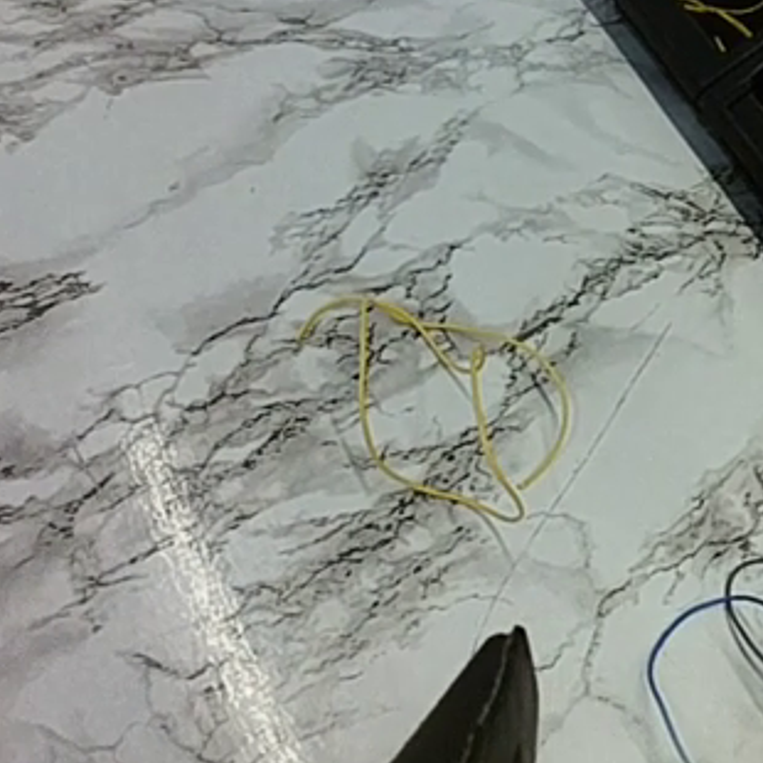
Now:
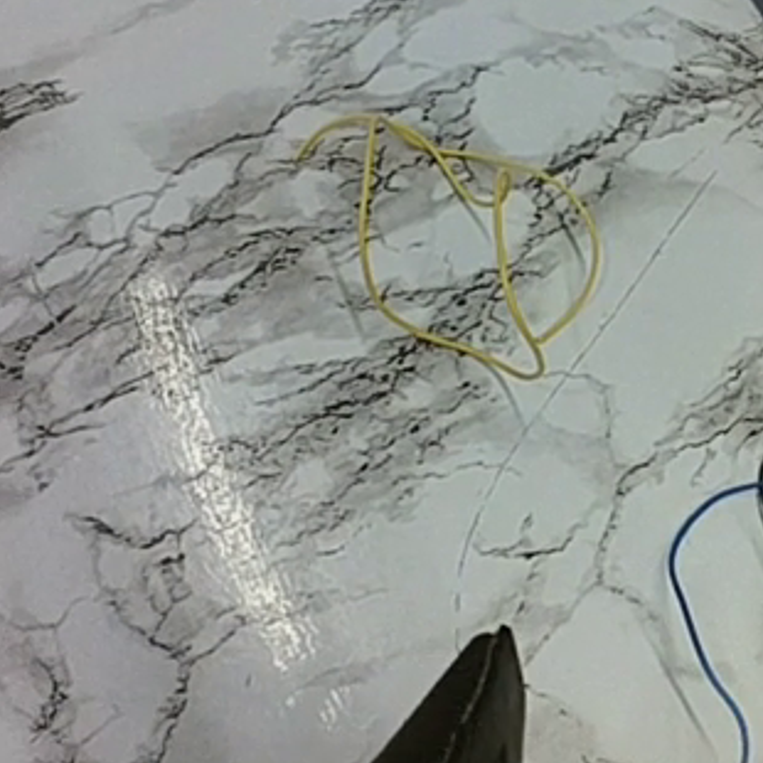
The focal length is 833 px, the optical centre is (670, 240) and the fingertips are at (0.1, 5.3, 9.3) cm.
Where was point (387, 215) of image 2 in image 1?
[380, 385]
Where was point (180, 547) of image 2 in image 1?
[221, 677]
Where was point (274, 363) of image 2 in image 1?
[292, 517]
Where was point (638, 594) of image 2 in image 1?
[622, 701]
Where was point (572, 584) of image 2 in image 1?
[563, 695]
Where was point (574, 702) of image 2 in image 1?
out of view
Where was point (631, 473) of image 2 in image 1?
[609, 597]
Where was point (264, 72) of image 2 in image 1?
[264, 260]
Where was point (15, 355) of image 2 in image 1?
[65, 516]
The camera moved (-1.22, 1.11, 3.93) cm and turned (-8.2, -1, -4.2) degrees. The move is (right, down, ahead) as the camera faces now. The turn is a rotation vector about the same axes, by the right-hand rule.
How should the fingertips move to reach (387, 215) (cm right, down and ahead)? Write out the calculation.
Match in image 1: (380, 385)
Lens distortion: too large to triangulate
Depth ~ 25.7 cm
Right of the camera ~ -9.1 cm
Down from the camera ~ -0.8 cm
From the fingertips = (right, down, depth) - fingertips = (-9.1, -0.8, 25.7) - (0.1, 5.3, 9.3) = (-9.2, -6.1, 16.4) cm
If I closed now, would that point be between the fingertips? no
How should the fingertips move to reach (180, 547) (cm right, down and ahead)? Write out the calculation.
Match in image 1: (221, 677)
Lens distortion: too large to triangulate
Depth ~ 18.2 cm
Right of the camera ~ -12.8 cm
Down from the camera ~ 8.0 cm
From the fingertips = (right, down, depth) - fingertips = (-12.8, 8.0, 18.2) - (0.1, 5.3, 9.3) = (-12.9, 2.7, 8.9) cm
If I closed now, would that point be between the fingertips? no
